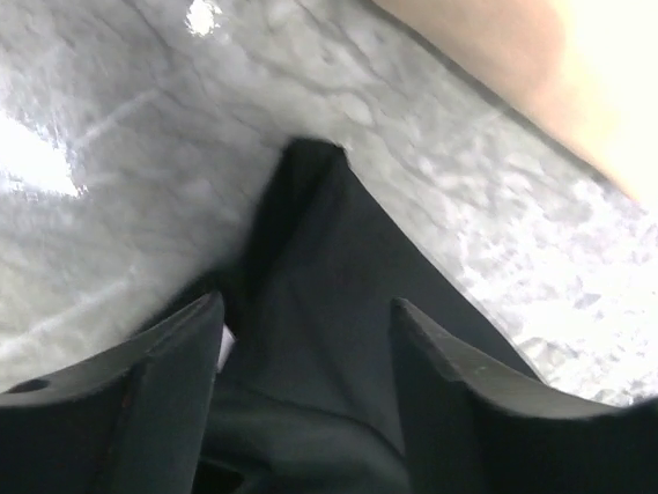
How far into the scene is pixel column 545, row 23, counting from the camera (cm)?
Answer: 13.8 cm
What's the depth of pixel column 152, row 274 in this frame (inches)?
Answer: 6.6 in
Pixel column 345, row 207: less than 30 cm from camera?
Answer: yes
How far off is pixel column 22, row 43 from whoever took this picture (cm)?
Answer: 12.4 cm
